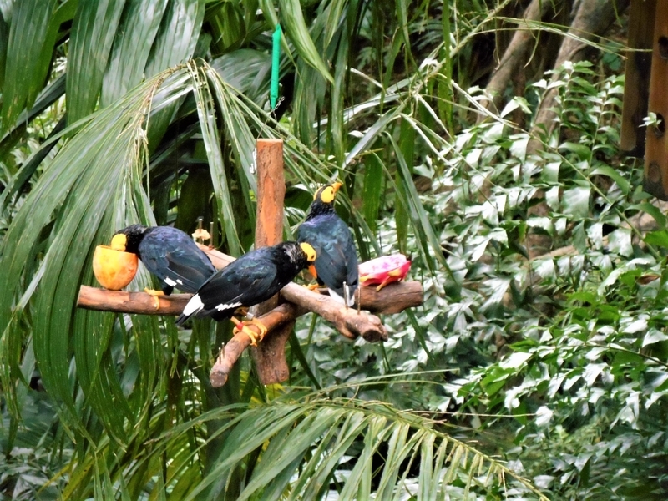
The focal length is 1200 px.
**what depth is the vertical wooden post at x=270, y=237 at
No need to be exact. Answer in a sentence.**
Measured from the camera, the vertical wooden post at x=270, y=237 is 6 feet away.

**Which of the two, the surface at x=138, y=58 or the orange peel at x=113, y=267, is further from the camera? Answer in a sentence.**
Of the surface at x=138, y=58 and the orange peel at x=113, y=267, the camera is farther from the surface at x=138, y=58.

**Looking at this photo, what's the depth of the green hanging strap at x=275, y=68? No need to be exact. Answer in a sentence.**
The depth of the green hanging strap at x=275, y=68 is 7 feet.

